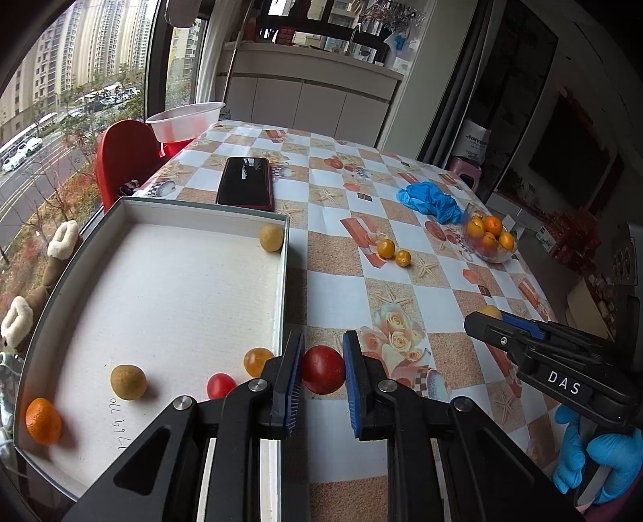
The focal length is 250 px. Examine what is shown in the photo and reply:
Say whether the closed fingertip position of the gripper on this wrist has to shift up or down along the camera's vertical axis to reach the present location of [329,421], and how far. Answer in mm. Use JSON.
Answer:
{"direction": "down", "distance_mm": 75}

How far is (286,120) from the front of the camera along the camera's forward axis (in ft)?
4.549

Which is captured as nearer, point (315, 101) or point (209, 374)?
point (209, 374)

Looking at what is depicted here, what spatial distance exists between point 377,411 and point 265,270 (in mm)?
194

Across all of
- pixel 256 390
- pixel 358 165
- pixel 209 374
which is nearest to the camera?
pixel 256 390

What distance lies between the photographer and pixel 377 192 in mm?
432

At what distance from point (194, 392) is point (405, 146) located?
171.0 centimetres

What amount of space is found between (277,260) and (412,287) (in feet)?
0.520

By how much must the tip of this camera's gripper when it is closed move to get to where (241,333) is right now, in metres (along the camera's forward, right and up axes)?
(0.059, -0.067, -0.013)

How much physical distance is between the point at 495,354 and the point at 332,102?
161.1cm

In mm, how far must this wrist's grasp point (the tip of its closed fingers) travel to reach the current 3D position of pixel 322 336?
83

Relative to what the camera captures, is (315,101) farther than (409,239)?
Yes

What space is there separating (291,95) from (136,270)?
5.082ft

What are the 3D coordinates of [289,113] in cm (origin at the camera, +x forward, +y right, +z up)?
(135.2, -22.8, 104.2)

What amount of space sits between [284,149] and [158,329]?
1.451ft

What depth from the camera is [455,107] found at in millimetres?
1163

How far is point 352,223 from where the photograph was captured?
33.8 centimetres

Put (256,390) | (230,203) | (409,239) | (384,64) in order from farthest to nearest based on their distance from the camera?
(384,64) → (409,239) → (230,203) → (256,390)

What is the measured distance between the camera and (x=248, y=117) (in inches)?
52.49

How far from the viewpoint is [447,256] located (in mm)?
347

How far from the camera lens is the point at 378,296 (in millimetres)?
258

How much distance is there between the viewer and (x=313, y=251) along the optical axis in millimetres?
280

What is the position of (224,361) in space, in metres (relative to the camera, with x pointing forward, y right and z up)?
(0.169, -0.075, -0.066)

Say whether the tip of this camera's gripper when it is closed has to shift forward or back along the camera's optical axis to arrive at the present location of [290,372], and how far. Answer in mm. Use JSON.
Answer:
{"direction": "back", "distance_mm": 47}

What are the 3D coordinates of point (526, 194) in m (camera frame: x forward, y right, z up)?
(2.067, 2.365, 0.943)

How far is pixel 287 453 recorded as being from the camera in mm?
138
